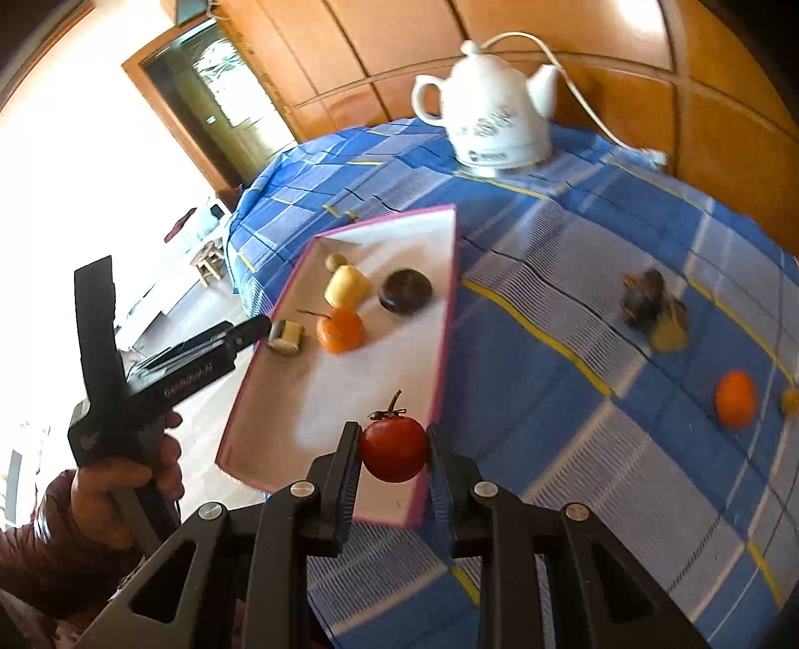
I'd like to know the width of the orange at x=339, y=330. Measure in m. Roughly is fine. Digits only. 0.04
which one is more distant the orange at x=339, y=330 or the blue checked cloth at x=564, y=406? orange
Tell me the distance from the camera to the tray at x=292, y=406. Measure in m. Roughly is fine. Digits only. 0.27
